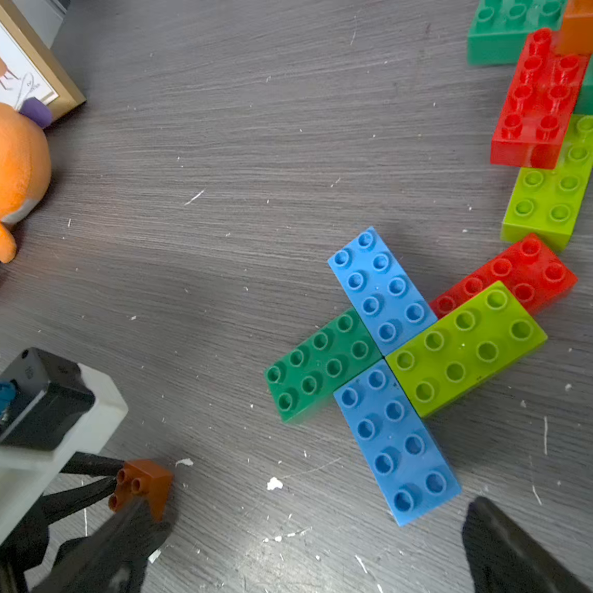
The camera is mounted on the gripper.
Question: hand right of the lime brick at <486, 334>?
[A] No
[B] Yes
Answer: [A] No

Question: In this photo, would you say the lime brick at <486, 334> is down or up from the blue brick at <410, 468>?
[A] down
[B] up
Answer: [B] up

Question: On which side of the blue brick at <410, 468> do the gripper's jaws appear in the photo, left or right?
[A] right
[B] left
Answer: [B] left

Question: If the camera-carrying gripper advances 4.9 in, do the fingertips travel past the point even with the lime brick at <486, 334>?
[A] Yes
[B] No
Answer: [A] Yes

